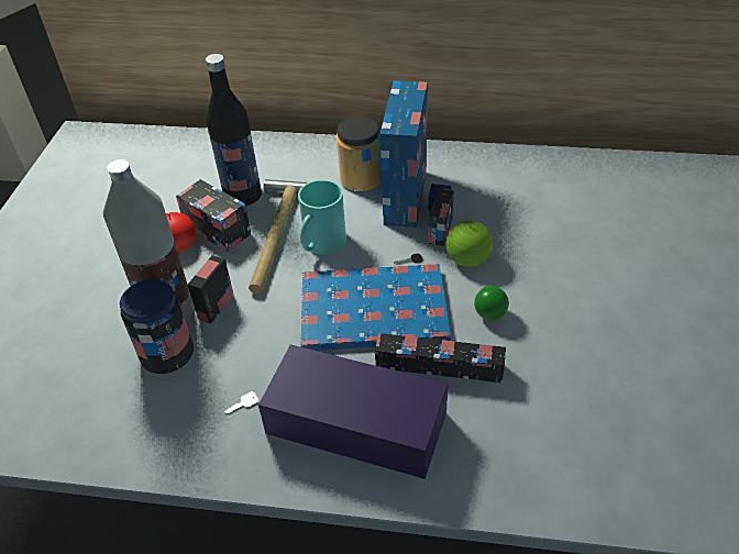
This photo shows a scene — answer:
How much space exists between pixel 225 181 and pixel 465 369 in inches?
23.81

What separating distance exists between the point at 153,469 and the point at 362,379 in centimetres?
32.7

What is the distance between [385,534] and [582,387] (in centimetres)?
78.1

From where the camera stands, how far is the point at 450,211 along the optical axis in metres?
1.397

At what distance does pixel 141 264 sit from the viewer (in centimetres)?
116.8

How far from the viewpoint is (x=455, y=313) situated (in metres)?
1.279

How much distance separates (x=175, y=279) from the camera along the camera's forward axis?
1.224m

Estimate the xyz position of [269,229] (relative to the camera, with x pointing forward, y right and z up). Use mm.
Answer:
(1446, -189, 91)

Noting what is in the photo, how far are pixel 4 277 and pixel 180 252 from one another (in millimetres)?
317

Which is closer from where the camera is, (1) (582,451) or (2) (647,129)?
(1) (582,451)

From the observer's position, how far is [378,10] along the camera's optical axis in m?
1.504

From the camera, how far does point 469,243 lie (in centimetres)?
130.1

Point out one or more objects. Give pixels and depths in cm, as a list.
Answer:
- bottle (231, 137): 137.9 cm
- box (440, 217): 134.6 cm
- jar (359, 153): 143.7 cm
- ball (491, 302): 122.6 cm

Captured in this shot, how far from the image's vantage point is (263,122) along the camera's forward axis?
174.0cm

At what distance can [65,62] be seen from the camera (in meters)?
1.699

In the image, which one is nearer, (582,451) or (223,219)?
(582,451)

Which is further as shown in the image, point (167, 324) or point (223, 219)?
point (223, 219)

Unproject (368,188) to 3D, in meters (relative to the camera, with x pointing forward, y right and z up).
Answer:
(1.502, -0.001, 0.174)
